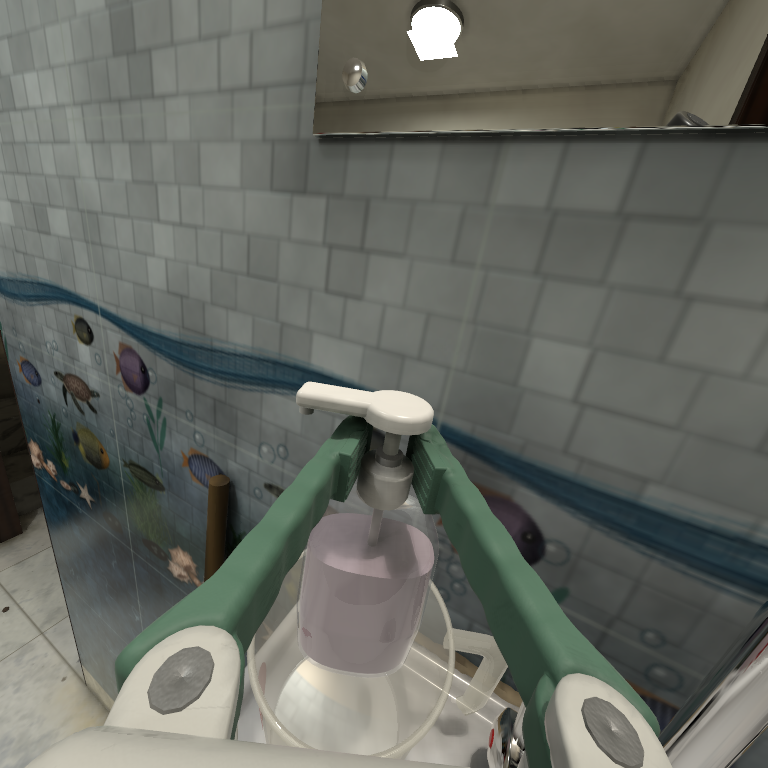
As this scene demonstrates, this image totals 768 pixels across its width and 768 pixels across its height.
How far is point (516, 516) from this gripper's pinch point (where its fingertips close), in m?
0.117

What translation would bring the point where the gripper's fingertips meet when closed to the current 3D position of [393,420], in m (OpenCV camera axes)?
(0.001, -0.018, -0.041)

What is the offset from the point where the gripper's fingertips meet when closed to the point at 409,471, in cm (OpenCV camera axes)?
(1.0, 1.0, -2.0)

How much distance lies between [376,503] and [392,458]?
2.3 cm

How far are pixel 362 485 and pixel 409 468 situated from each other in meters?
0.025

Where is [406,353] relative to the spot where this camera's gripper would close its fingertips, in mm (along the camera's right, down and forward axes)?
(14, -56, 51)

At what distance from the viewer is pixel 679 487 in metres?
0.172

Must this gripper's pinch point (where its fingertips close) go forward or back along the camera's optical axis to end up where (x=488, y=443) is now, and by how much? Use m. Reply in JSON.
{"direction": "forward", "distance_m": 0.040}

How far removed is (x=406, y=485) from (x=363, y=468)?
2.3cm

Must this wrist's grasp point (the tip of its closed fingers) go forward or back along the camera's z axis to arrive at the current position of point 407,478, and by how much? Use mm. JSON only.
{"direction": "back", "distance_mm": 24}

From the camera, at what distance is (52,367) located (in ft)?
1.603

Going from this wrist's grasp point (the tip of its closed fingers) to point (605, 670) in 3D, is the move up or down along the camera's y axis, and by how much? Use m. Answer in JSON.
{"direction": "down", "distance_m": 0.029}

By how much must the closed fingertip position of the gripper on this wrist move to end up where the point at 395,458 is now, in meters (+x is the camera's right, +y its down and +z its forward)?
(0.003, 0.003, -0.021)

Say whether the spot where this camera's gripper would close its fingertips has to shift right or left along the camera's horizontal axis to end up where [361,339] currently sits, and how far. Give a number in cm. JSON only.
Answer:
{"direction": "left", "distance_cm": 2.0}

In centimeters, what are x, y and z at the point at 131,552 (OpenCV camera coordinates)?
(-42.7, 28.5, 52.2)

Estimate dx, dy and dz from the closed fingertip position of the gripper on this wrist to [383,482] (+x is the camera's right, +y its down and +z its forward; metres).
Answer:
(-0.003, 0.013, -0.028)

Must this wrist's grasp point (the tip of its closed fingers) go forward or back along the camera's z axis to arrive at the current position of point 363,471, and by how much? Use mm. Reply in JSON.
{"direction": "back", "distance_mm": 22}

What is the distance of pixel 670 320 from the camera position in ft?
0.518

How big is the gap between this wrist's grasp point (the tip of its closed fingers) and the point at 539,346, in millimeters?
108

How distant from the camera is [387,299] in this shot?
221 mm
